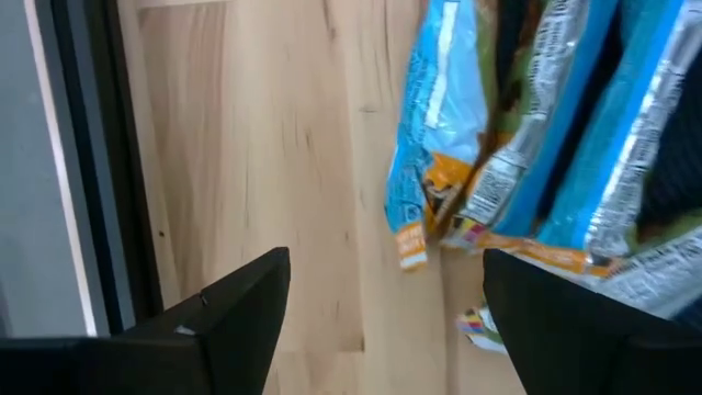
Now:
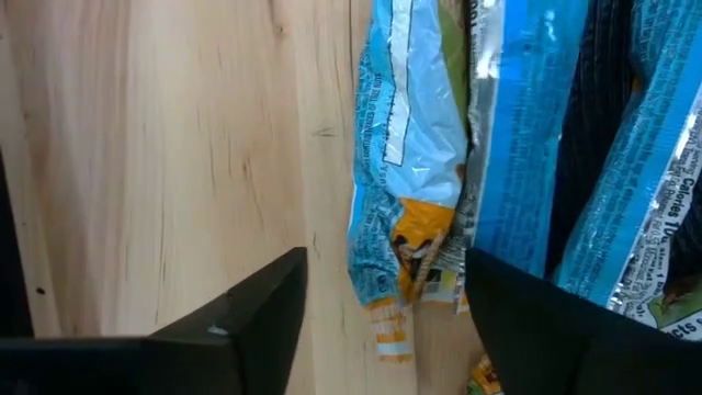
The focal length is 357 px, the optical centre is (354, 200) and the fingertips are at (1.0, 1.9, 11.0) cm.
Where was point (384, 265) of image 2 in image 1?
[414, 201]
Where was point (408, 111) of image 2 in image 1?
[445, 89]
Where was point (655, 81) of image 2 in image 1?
[628, 53]
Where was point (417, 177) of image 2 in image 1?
[447, 138]
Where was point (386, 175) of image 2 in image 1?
[424, 135]
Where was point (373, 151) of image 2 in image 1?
[415, 118]
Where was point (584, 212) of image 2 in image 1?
[573, 160]
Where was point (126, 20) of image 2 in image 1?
[222, 33]
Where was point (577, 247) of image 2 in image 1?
[567, 187]
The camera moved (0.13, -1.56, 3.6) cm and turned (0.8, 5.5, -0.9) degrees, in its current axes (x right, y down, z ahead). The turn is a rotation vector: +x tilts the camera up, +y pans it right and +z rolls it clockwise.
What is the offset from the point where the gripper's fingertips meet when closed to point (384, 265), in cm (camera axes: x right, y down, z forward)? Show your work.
In image 1: (414, 201)
Lens distortion: small
Corrected for the turn = (414, 201) rotated by (-0.8, -5.5, 0.9) degrees = (379, 207)
Shift in y = 207 - 265 = -58 px
Pixels from centre = 207 - 200 = 7 px
Depth = (focal length * move down - pixels from centre * move ahead) / shift = (357 * (-1.56) - 7 * 3.6) / (-58) = (-556.92 - 25.2) / (-58) = -582.12 / (-58) = 10.0 cm
Right of the camera = (x - centre x) * depth / focal length = (384 - 354) * 10.0 / 357 = 0.8 cm
Down from the camera = (y - centre y) * depth / focal length = (265 - 200) * 10.0 / 357 = 1.8 cm
From the fingertips = (right, down, depth) - fingertips = (0.8, 1.8, 10.0) - (1.0, 1.9, 11.0) = (-0.2, -0.1, -1.0) cm
If I closed now, would that point be between the fingertips? yes
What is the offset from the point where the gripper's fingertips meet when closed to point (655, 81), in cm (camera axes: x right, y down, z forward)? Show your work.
In image 1: (628, 53)
Lens distortion: small
Corrected for the turn = (628, 53) rotated by (-0.8, -5.5, 0.9) degrees = (578, 72)
Shift in x = 578 - 655 = -77 px
Pixels from centre = 578 - 354 = 224 px
Depth = (focal length * move right - pixels from centre * move ahead) / shift = (357 * 0.13 - 224 * 3.6) / (-77) = (46.41 - 806.4) / (-77) = -759.99 / (-77) = 9.9 cm
Right of the camera: about 8.5 cm
Down from the camera: about -3.3 cm
From the fingertips = (right, down, depth) - fingertips = (8.5, -3.3, 9.9) - (1.0, 1.9, 11.0) = (7.5, -5.2, -1.1) cm
If I closed now, would that point be between the fingertips? no
